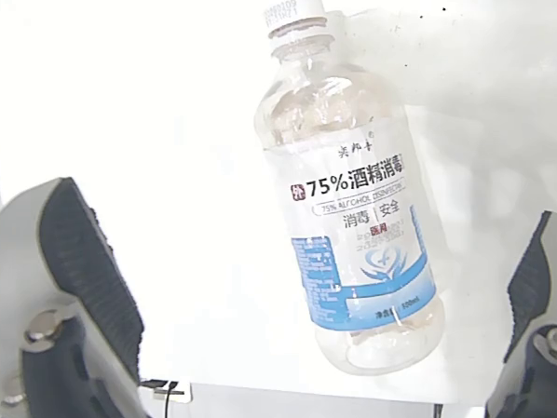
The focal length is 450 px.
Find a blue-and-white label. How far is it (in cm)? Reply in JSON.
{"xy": [347, 188], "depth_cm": 18.8}
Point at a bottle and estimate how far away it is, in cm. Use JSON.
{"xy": [331, 127], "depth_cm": 18.6}
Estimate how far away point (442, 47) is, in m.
0.229
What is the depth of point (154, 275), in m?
0.296
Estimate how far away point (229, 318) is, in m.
0.291
